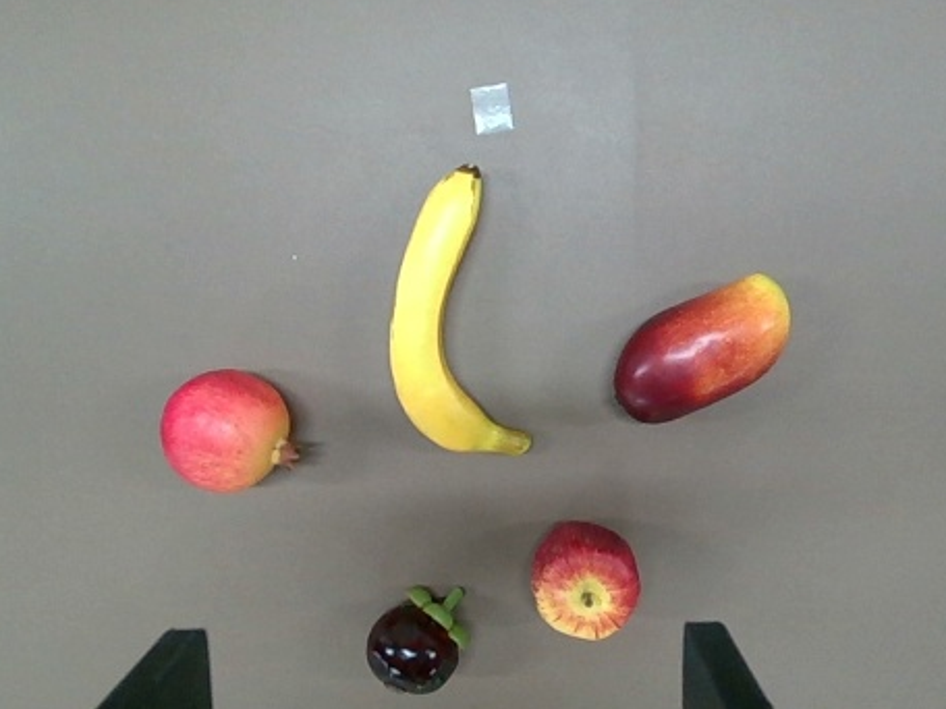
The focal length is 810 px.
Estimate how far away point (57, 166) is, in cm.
53.2
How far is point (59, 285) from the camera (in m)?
0.542
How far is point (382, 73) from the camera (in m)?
0.516
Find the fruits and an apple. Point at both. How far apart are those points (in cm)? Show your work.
Fruits: pixel (413, 649), depth ≈ 51.7 cm
Apple: pixel (583, 577), depth ≈ 48.7 cm
Offset in the image plane ≈ 12.0 cm
Depth offset = 51.7 - 48.7 = 3.0 cm
Total distance = sqrt(offset in the image plane^2 + depth offset^2) = sqrt(12.0^2 + 3.0^2) = 12.4 cm
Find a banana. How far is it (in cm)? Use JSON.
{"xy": [436, 322], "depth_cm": 51.4}
